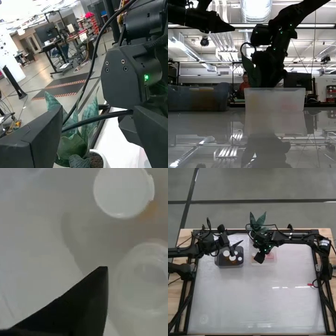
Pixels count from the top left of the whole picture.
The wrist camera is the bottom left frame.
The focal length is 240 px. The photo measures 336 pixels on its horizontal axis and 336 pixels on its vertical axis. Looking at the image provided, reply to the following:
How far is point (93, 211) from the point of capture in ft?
0.584

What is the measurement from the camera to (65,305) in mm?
75

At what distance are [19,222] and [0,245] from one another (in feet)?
0.082

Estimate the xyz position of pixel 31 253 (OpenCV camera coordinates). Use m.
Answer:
(-0.039, 0.001, 0.199)

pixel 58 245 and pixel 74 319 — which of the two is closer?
pixel 74 319

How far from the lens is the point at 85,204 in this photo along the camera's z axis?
18.0 cm

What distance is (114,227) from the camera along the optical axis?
174mm

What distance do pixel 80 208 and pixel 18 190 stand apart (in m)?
0.052

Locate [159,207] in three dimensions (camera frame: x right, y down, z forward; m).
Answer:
(0.052, -0.031, 0.161)

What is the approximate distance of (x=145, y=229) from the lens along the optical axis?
0.546 feet

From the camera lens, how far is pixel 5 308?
0.695ft

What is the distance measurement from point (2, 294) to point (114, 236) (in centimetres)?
10.3

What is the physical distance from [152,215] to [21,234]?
0.102 m

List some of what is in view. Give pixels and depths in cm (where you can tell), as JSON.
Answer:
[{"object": "clear-topped bottle", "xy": [148, 279]}, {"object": "white-capped bottle", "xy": [123, 189], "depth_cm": 10.8}]

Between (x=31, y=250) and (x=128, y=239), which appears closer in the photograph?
(x=128, y=239)

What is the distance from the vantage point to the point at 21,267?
20.3 cm

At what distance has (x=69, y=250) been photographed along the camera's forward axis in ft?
0.616

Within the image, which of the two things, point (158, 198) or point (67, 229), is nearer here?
point (158, 198)
